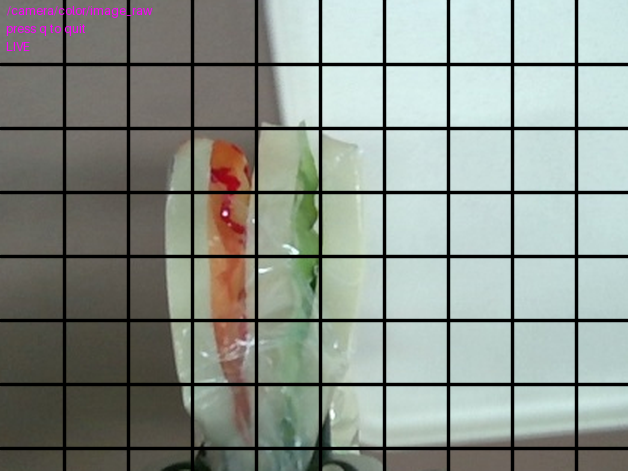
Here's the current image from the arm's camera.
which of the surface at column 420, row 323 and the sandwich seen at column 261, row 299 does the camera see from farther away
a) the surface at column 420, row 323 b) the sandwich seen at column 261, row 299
a

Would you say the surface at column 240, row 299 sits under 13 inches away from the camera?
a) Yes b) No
a

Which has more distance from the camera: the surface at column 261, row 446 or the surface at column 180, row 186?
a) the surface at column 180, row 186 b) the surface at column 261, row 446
a

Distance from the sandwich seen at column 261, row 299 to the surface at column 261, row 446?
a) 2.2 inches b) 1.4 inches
b

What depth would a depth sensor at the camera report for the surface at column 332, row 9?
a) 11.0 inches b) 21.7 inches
a

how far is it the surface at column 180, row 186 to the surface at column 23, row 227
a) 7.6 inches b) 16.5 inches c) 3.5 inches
a

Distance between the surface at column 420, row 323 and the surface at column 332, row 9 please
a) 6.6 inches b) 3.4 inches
a

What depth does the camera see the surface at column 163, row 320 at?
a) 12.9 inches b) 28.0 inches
a

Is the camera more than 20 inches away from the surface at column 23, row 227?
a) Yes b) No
b

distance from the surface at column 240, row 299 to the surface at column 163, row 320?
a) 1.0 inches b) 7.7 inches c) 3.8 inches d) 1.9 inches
b

